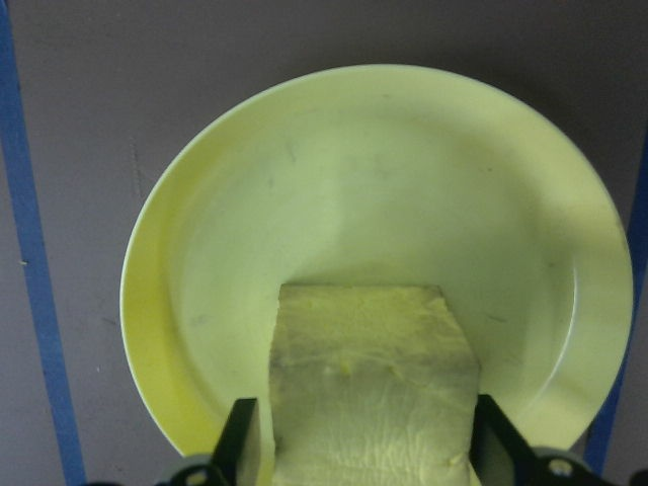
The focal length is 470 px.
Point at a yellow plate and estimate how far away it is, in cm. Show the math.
Position in the image: (360, 174)
Opposite edges: (123, 269), (626, 250)
Apparent size = sqrt((626 - 123)^2 + (269 - 250)^2) = 503 px
True size ≈ 18.2 cm
Distance from the camera = focal length * true size / apparent size = 470 * 18.2 / 503 = 17.0 cm
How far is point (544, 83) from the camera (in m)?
0.17
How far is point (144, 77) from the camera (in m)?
0.17
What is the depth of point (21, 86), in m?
0.17
